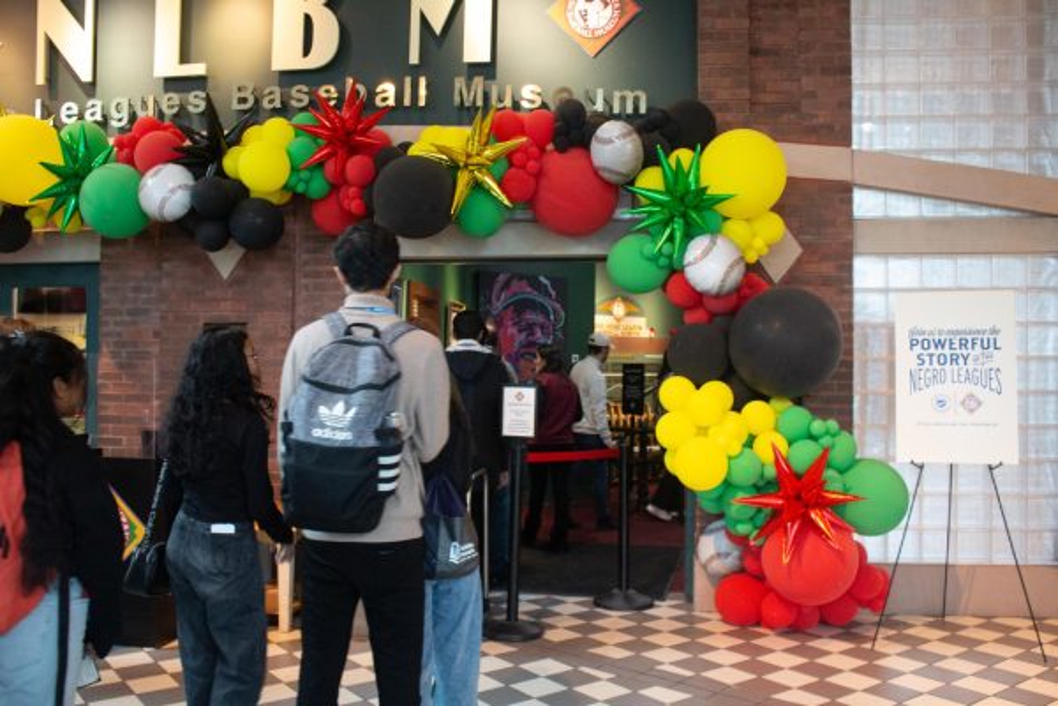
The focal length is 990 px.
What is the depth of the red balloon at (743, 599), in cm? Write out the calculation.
Opposite edges: (740, 571), (740, 626)
Real size ≈ 29.5 cm
Apparent size = 626 − 571 = 55 px
Depth = focal length × real size ÷ apparent size = 990 × 29.5 ÷ 55 = 531.0 cm
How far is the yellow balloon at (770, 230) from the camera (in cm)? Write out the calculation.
Opposite edges: (761, 214), (777, 242)
Real size ≈ 17.9 cm
Apparent size = √((777 − 761)² + (242 − 214)²) = 32 px
Depth = focal length × real size ÷ apparent size = 990 × 17.9 ÷ 32 = 553.8 cm
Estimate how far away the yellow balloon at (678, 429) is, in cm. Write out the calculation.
Opposite edges: (655, 430), (696, 430)
Real size ≈ 21.1 cm
Apparent size = 696 − 655 = 41 px
Depth = focal length × real size ÷ apparent size = 990 × 21.1 ÷ 41 = 509.5 cm
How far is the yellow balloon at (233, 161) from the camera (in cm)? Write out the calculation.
Opposite edges: (237, 144), (232, 177)
Real size ≈ 19.1 cm
Apparent size = √((237 − 232)² + (177 − 144)²) = 33 px
Depth = focal length × real size ÷ apparent size = 990 × 19.1 ÷ 33 = 573.0 cm
